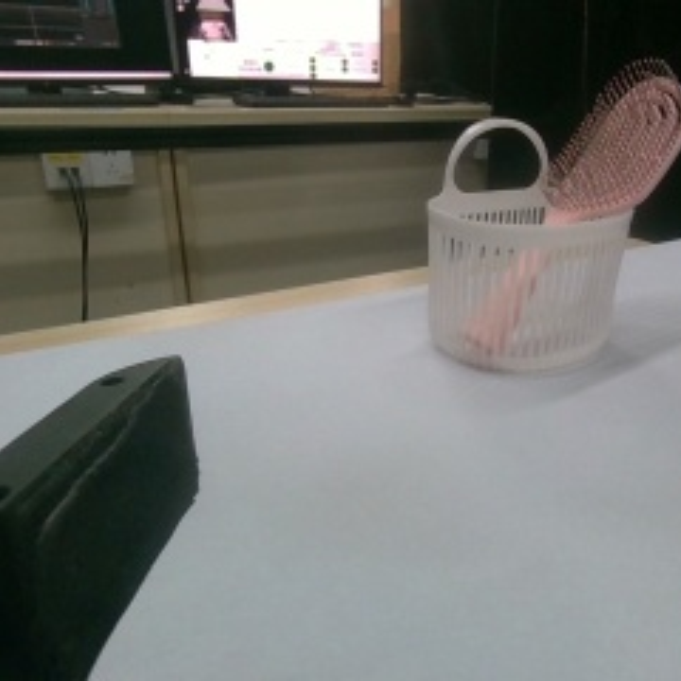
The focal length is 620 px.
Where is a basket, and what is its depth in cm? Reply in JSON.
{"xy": [523, 273], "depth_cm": 34.6}
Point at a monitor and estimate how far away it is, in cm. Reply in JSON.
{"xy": [256, 43], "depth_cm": 168.9}
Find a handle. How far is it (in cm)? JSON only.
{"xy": [489, 123], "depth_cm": 38.7}
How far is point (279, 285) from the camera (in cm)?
162.2
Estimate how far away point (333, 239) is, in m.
1.64
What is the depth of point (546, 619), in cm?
21.1
